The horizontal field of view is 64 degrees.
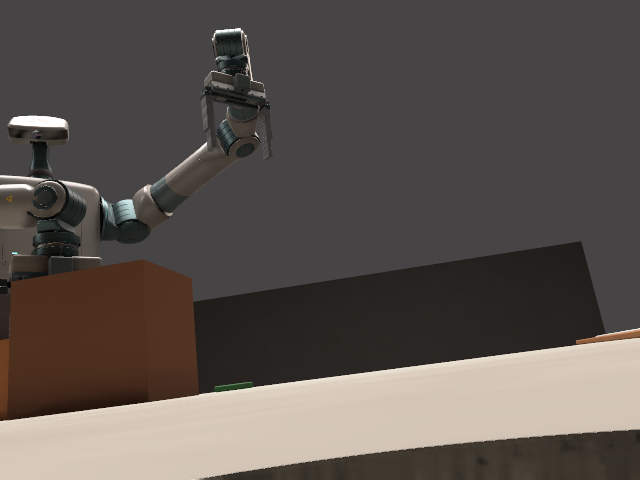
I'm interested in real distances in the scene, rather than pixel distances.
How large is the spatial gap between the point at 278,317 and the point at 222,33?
7060 millimetres

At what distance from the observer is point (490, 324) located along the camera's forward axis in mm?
7436

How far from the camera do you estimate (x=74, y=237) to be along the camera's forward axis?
83.0cm

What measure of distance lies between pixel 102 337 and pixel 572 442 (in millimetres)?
421

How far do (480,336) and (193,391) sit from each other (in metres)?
7.363

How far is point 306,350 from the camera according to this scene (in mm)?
7802

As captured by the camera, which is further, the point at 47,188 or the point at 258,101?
the point at 258,101

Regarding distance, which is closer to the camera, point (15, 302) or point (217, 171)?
point (15, 302)

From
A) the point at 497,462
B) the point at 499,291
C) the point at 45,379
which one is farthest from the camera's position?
the point at 499,291

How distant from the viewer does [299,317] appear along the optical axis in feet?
26.044

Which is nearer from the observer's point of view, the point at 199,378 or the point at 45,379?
the point at 45,379

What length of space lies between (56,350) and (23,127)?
1.137 meters

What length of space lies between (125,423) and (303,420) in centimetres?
4.5

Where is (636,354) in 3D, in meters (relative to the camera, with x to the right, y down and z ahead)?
(0.049, 0.018, 0.080)

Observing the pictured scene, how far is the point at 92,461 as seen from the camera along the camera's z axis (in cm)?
2.8

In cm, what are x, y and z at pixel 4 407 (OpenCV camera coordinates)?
(-35.3, 18.8, 57.6)

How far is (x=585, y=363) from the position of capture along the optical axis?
0.234ft

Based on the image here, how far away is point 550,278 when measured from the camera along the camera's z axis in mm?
7441

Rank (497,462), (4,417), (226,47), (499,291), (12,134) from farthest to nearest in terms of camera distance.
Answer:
(499,291), (12,134), (226,47), (4,417), (497,462)

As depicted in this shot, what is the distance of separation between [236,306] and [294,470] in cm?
793.8

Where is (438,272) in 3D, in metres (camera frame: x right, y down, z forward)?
(1.782, 0.489, 7.735)

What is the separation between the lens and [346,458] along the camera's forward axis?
39.6cm

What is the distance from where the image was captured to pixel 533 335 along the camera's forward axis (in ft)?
23.956
